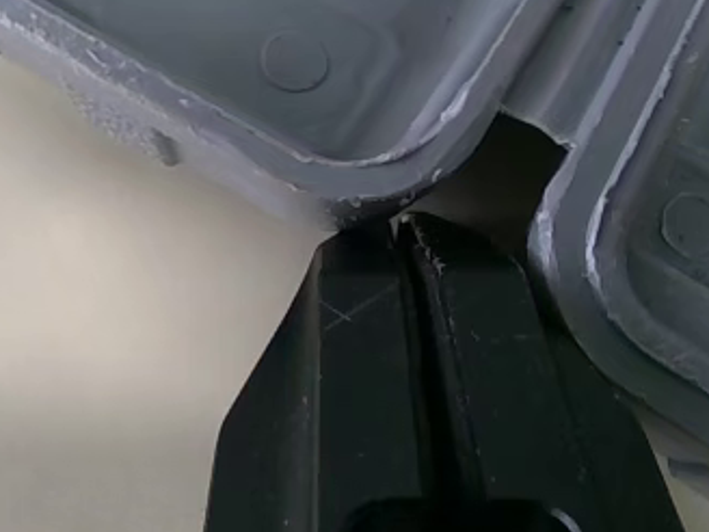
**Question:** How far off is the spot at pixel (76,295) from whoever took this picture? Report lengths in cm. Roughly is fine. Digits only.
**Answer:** 11

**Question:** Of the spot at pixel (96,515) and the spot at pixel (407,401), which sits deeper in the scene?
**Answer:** spot at pixel (96,515)

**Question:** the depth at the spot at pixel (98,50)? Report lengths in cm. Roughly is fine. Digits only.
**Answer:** 8

